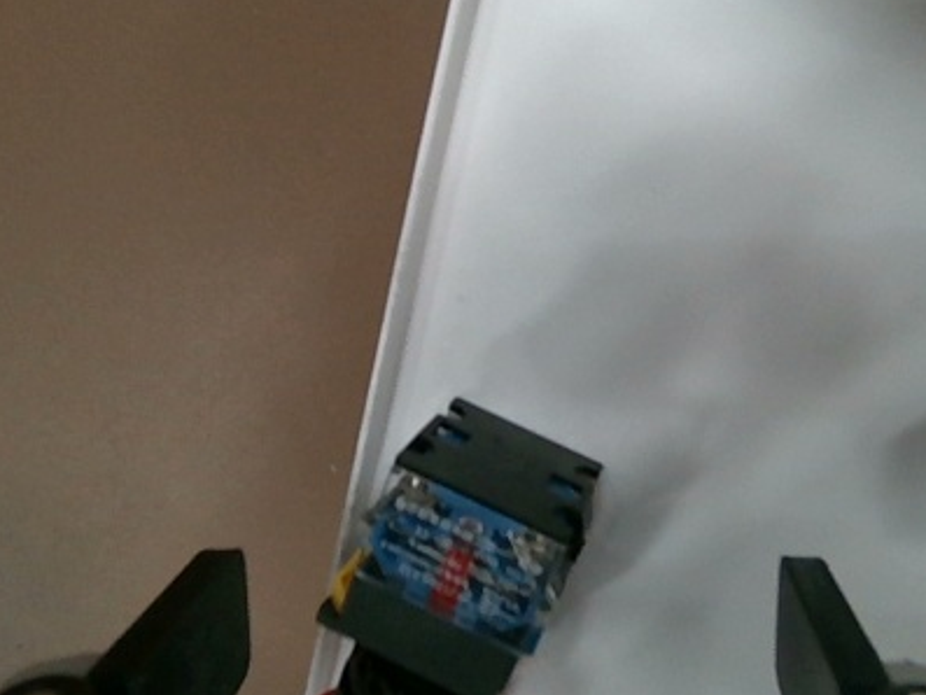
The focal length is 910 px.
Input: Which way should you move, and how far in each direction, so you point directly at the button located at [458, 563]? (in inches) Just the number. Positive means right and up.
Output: [-0.4, +0.3]
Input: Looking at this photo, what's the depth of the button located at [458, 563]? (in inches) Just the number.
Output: 6.1
